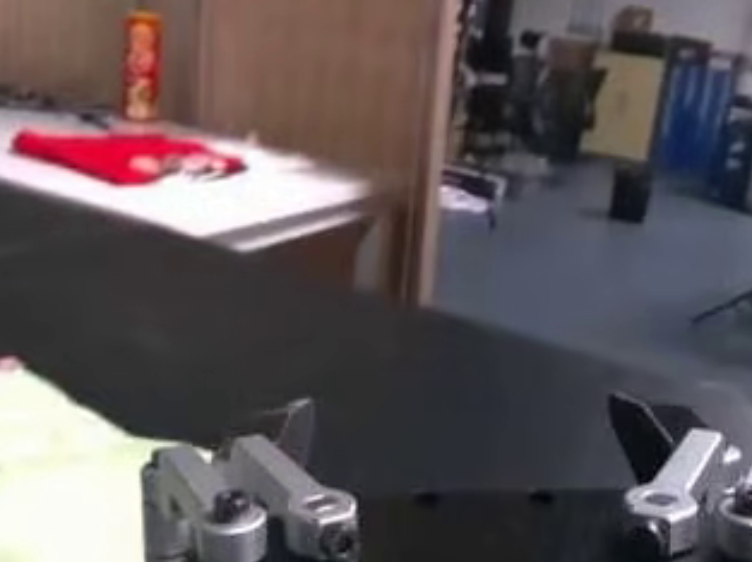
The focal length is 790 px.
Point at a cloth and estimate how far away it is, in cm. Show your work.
Pixel: (126, 159)
Endpoints: (32, 157), (243, 161)
Apparent size = sqrt((243 - 32)**2 + (161 - 157)**2) = 211 px
Actual size ~ 28.2 cm
Depth = focal length * actual size / apparent size = 790 * 28.2 / 211 = 105.6 cm
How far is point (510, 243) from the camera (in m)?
4.265
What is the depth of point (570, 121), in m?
7.530
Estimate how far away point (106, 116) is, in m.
1.521
